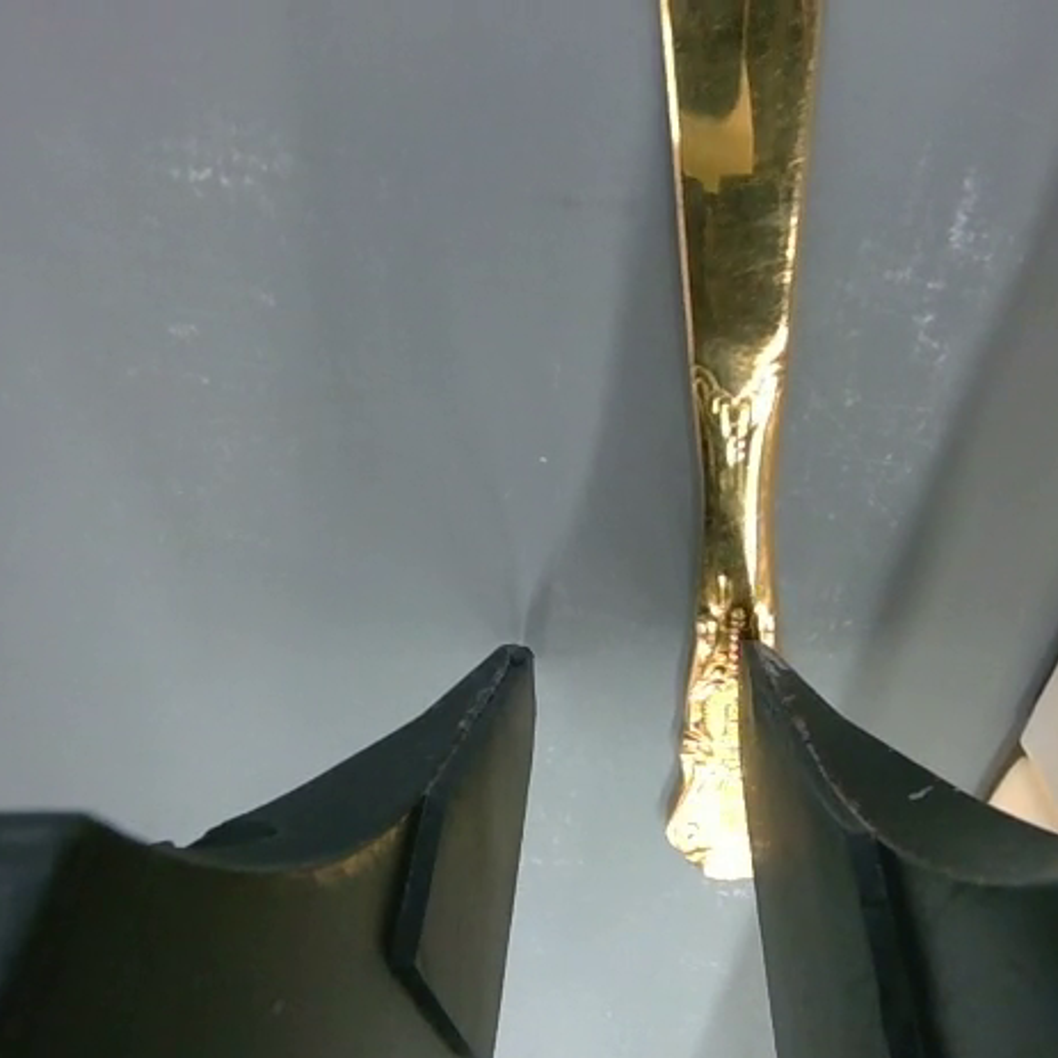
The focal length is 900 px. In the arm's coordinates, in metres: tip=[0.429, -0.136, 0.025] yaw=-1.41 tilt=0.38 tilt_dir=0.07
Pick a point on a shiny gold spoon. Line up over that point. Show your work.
Shiny gold spoon: pixel (739, 55)
Going straight down, the gripper lands at: (631, 644)
Gap right in the picture: about 0.014 m
Gap up in the picture: about 0.089 m
Picture right, in the arm's axes = (cos(yaw), sin(yaw)) = (cos(-1.41), sin(-1.41)) = (0.160, -0.987)
Picture up, in the arm's axes = (-sin(yaw), cos(yaw)) = (0.987, 0.160)
Move = gap right * picture right + gap up * picture up = 0.014 * (0.160, -0.987) + 0.089 * (0.987, 0.160) = (0.090, 0.000) m
New position = tip + move = (0.429, -0.136) + (0.090, 0.000) = (0.519, -0.136) m
Length of the move = sqrt(0.090^2 + 0.000^2) = 0.090 m
Already lined up (within 0.02 m)? 0.090 >= 0.02, so no
